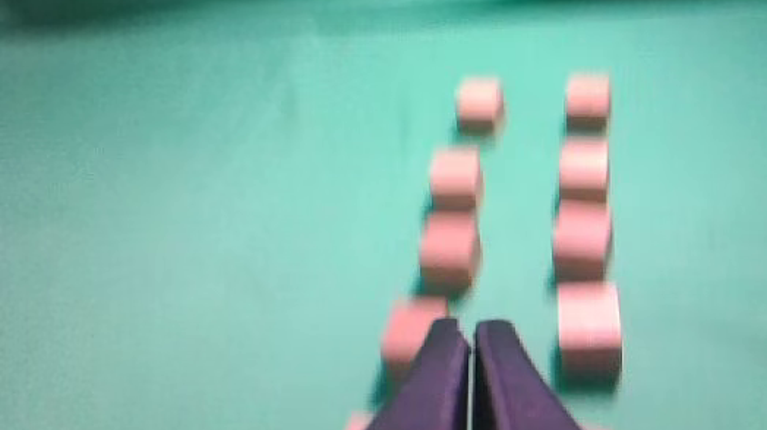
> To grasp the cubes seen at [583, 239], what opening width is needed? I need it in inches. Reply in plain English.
In reality, the cubes seen at [583, 239] is 1.2 in wide.
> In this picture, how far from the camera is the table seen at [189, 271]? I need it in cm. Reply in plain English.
Looking through the camera, the table seen at [189, 271] is about 44.6 cm away.
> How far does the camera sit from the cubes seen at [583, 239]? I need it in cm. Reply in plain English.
Seen from the camera, the cubes seen at [583, 239] lies at a depth of 39.5 cm.
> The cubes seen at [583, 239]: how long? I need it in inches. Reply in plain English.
The real-world length of the cubes seen at [583, 239] comes to approximately 1.7 in.
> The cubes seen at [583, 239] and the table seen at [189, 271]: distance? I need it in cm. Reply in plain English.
Measured in 3D, the distance from the cubes seen at [583, 239] to the table seen at [189, 271] is 24.2 cm.
